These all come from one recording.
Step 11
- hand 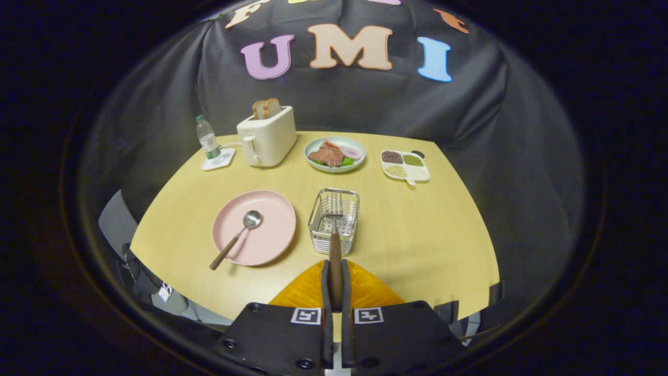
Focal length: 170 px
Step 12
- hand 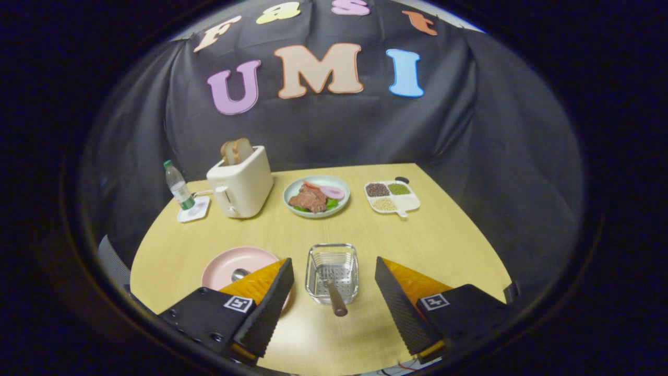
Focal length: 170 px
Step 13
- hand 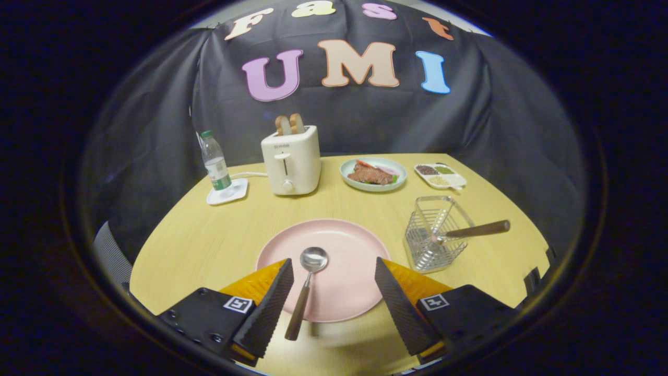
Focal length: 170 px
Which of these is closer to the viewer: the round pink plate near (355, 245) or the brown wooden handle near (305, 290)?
the brown wooden handle
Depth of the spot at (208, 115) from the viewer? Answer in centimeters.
approximately 58.4 centimeters
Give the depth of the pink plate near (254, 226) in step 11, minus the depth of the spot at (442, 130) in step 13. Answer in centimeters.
-31.0 centimeters
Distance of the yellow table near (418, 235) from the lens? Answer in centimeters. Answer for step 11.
approximately 34.8 centimeters
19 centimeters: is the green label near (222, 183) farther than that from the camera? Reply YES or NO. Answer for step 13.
YES
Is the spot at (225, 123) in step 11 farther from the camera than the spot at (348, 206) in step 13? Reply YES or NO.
YES
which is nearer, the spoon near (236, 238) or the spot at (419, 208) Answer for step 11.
the spoon near (236, 238)
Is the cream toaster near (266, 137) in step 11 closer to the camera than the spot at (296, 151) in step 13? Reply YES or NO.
NO
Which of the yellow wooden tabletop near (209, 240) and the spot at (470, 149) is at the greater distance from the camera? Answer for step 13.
the spot at (470, 149)
